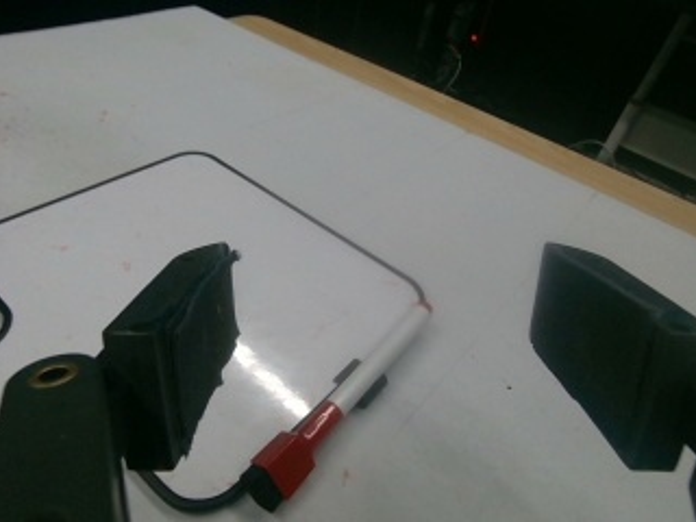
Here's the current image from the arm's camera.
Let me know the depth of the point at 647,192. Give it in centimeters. Roughly 42.6cm from the viewpoint.
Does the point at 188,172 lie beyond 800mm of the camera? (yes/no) no
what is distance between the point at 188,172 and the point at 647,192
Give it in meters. Approximately 0.394m.
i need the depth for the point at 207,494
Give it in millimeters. 171mm, roughly.
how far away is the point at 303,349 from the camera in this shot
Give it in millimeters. The depth is 225mm.
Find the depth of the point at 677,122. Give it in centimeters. Somewhere near 136.4cm.
